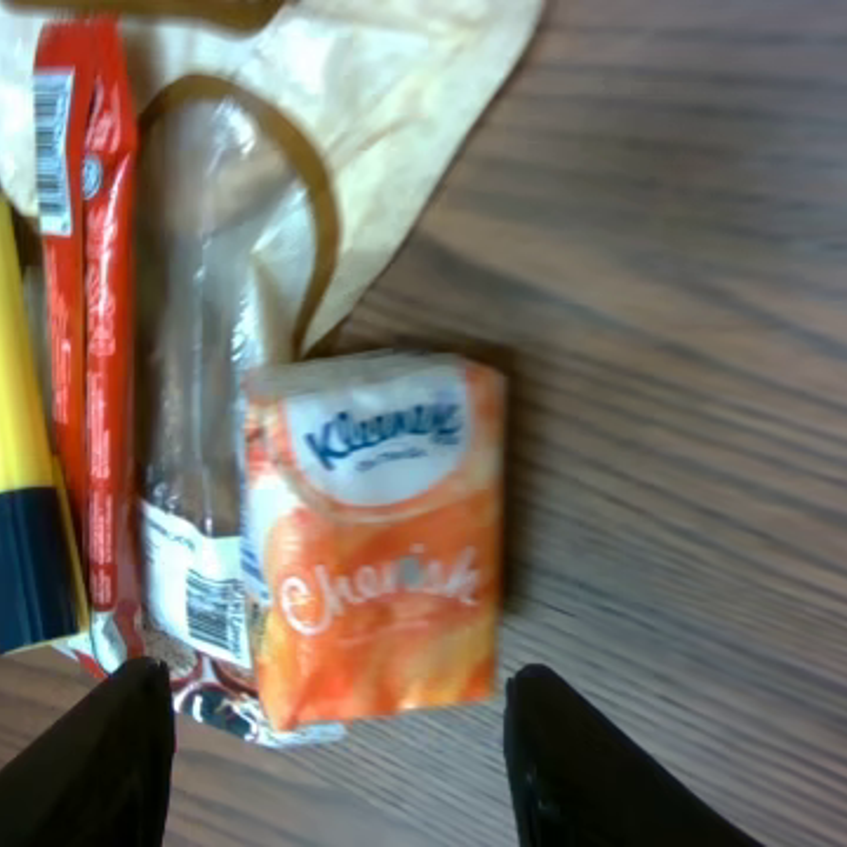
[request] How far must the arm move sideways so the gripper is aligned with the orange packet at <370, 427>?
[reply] right by 0.4 cm
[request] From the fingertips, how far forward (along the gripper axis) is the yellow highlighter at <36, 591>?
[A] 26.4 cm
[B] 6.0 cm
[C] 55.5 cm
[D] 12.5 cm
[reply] [B]
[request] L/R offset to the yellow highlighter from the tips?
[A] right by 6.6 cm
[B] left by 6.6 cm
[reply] [B]
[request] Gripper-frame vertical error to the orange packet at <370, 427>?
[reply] up by 1.0 cm
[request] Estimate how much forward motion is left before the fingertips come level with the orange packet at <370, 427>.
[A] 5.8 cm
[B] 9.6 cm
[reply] [A]
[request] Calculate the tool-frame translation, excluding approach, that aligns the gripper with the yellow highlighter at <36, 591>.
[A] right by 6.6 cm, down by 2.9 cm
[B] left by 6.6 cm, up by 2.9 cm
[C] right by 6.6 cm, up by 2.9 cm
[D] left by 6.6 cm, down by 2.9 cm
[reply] [D]
